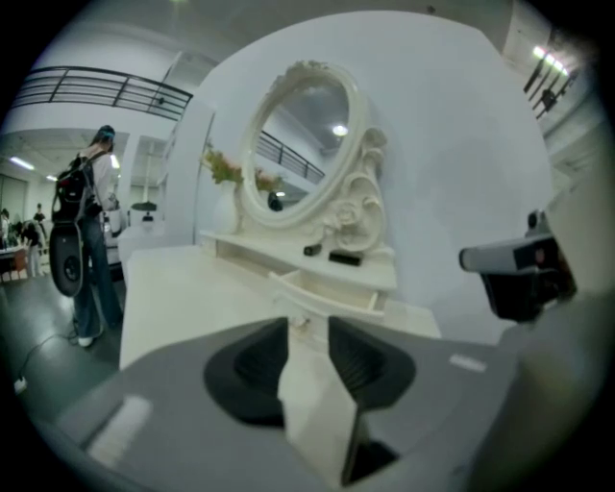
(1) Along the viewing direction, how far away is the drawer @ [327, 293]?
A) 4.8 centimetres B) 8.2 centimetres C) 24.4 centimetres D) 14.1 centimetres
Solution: C) 24.4 centimetres
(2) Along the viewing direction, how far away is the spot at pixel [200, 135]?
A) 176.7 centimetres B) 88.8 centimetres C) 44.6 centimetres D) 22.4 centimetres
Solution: B) 88.8 centimetres
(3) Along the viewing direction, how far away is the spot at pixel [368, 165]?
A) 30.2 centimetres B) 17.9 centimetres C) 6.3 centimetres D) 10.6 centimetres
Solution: A) 30.2 centimetres
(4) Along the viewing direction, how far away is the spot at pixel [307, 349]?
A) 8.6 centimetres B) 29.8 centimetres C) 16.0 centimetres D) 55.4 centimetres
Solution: C) 16.0 centimetres
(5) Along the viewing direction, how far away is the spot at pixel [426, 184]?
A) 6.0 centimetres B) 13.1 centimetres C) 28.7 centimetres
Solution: C) 28.7 centimetres
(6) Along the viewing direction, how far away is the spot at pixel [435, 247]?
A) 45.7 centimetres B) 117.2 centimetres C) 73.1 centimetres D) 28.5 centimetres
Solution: D) 28.5 centimetres
